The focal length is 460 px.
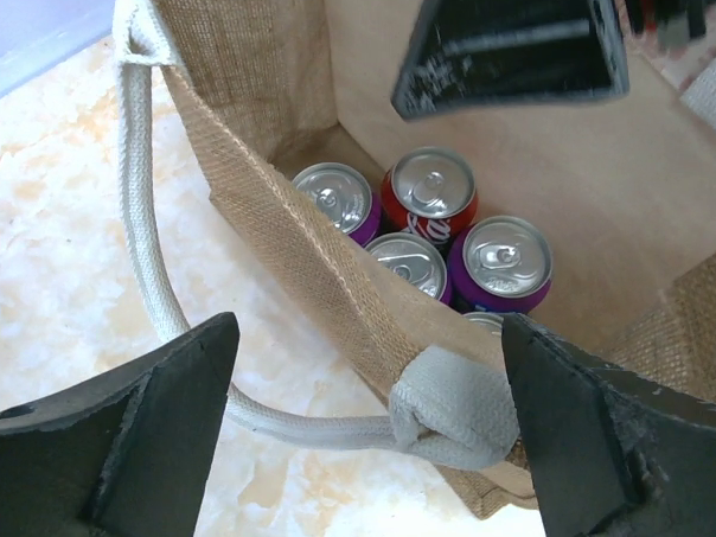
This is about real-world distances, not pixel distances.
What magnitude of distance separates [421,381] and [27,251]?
1.324 ft

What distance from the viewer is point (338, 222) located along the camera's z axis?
28.6 centimetres

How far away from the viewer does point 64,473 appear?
6.7 centimetres

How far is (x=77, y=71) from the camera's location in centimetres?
48.1

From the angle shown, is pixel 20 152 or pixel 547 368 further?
pixel 20 152

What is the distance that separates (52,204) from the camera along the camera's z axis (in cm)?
42.1

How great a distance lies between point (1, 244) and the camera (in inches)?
15.98

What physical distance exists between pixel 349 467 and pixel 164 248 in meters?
0.239

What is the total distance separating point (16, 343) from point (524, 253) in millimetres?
392

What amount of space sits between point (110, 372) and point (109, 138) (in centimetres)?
42.3

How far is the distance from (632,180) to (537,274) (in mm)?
75

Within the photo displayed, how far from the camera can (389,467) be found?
337mm

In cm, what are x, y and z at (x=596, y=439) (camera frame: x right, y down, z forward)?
(4.5, 3.2, 8.6)

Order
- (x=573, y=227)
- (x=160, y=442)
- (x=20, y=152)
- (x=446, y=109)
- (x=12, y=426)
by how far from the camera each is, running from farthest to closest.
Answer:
(x=20, y=152)
(x=573, y=227)
(x=446, y=109)
(x=160, y=442)
(x=12, y=426)

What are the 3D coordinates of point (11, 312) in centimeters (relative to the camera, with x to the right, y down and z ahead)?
(-28.5, 3.6, 38.2)

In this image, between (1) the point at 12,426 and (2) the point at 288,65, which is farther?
(2) the point at 288,65

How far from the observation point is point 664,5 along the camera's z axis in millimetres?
113

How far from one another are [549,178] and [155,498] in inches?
9.54

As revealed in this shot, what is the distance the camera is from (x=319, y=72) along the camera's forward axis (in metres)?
0.354

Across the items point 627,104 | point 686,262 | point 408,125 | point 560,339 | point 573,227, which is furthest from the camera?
point 408,125

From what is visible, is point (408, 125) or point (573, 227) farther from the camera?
point (408, 125)

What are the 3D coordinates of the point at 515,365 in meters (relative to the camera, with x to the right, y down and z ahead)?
(0.046, 0.029, 0.135)

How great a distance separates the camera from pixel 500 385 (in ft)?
0.489
